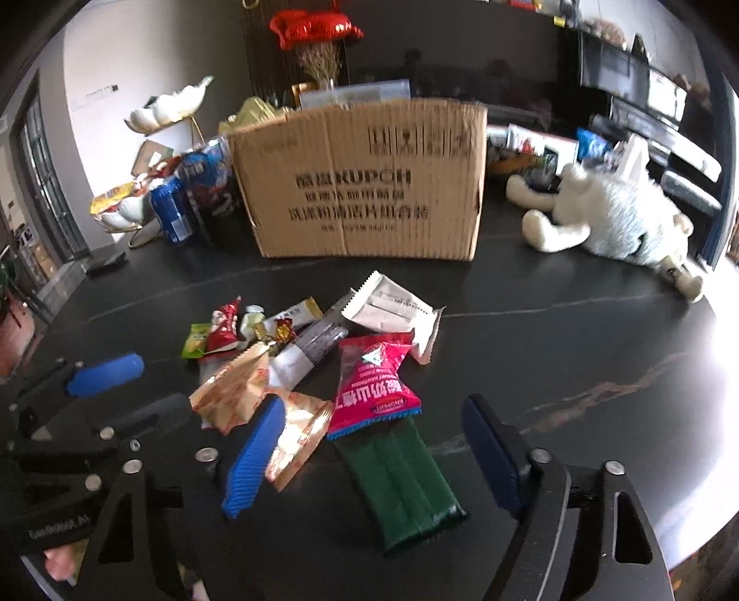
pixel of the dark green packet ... column 402, row 481
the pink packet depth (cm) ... 16.1
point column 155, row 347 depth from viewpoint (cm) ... 23.6
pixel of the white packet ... column 392, row 310
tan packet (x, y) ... column 235, row 393
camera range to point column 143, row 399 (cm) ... 19.5
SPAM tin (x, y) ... Not visible
